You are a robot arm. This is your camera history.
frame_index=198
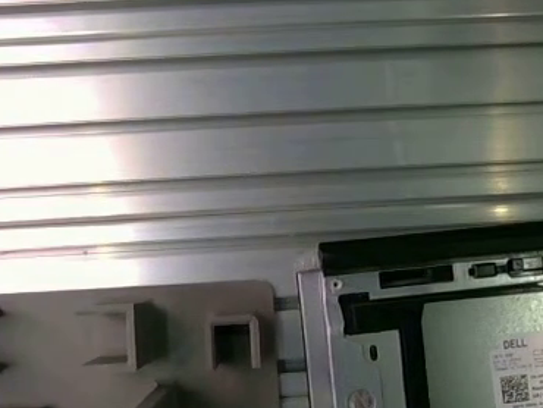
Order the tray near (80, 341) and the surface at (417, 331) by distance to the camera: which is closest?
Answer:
The surface at (417, 331)
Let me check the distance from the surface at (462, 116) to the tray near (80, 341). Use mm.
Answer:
287 mm
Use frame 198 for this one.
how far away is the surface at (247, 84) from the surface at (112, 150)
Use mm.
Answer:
98 mm
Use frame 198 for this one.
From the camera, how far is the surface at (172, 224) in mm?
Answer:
376 mm
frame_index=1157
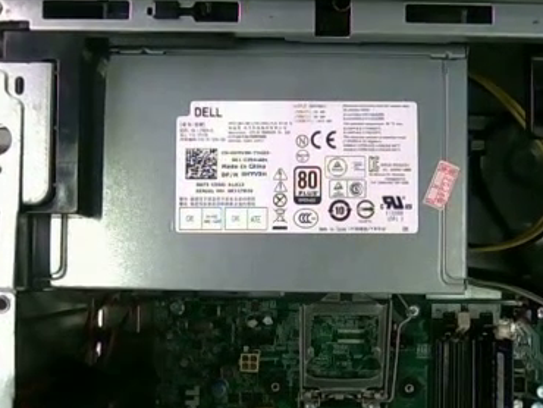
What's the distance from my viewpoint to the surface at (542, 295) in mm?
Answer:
315 mm
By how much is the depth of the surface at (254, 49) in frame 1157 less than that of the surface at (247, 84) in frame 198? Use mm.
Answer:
196 mm
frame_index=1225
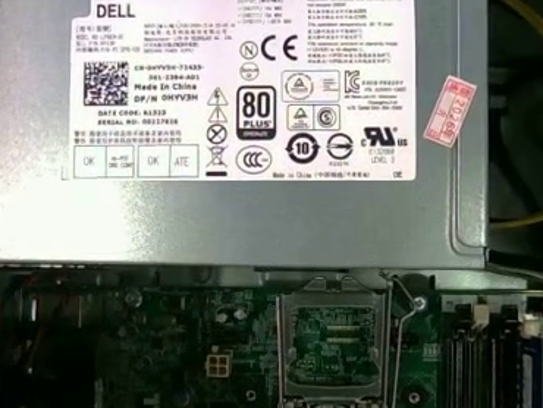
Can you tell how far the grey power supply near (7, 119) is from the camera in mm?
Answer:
135 mm
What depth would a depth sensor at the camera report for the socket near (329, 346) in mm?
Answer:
264 mm
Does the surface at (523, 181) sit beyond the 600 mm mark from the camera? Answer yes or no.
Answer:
No
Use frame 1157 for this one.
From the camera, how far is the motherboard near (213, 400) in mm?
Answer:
317 mm
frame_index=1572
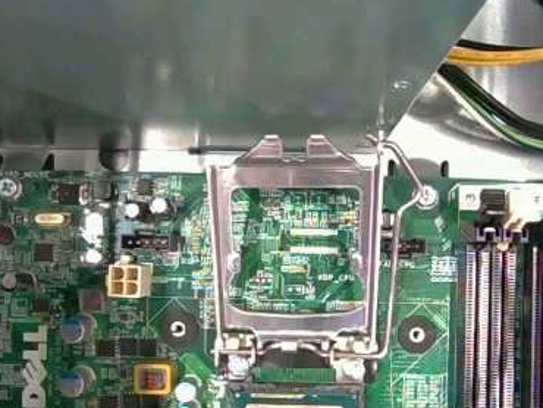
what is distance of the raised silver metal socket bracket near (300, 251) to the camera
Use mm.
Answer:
184 mm
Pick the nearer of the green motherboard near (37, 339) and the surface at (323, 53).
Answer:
The surface at (323, 53)
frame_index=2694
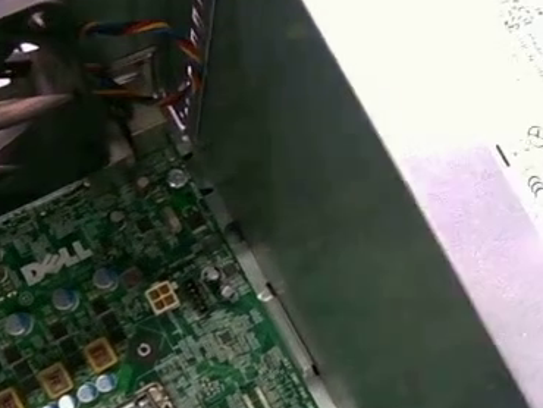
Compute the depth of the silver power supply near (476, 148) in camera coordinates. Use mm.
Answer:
110 mm
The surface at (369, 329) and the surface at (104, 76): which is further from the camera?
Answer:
The surface at (104, 76)
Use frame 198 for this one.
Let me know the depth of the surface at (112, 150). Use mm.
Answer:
382 mm
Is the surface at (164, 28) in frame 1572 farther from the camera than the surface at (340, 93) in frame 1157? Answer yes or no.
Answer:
No
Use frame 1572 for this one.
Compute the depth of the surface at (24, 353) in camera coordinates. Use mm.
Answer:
184 mm
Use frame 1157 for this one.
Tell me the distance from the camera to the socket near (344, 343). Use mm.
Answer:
319 mm
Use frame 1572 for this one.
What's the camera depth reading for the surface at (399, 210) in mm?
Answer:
165 mm
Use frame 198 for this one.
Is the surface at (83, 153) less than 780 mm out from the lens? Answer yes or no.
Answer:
Yes
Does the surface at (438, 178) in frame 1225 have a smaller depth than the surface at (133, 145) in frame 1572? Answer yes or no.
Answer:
Yes
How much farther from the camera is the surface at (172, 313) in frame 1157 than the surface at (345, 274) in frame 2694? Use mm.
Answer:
167 mm
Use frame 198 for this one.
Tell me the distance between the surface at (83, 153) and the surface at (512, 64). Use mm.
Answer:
289 mm
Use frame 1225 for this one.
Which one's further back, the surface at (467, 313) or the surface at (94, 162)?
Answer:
The surface at (467, 313)
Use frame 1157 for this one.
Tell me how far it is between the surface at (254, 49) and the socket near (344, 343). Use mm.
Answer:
186 mm
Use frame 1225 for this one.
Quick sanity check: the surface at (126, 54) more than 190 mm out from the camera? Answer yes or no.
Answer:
No
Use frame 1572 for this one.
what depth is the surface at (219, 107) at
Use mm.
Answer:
140 mm
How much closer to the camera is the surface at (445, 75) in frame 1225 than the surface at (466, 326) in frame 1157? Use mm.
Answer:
173 mm
